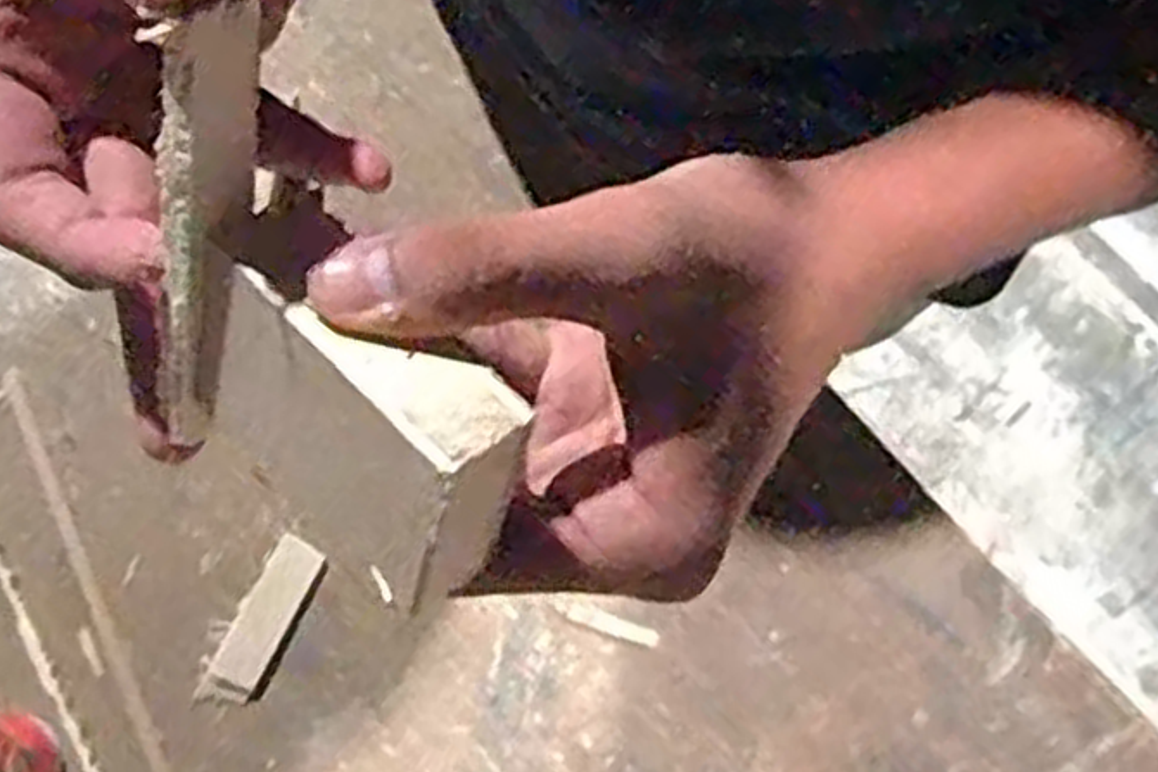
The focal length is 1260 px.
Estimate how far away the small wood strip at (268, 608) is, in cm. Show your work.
Endpoints: (311, 544), (219, 702)
Actual size ~ 9.0 cm
Apparent size = sqrt((311 - 219)**2 + (702 - 544)**2) = 183 px
Depth = focal length * actual size / apparent size = 1260 * 9.0 / 183 = 62.0 cm
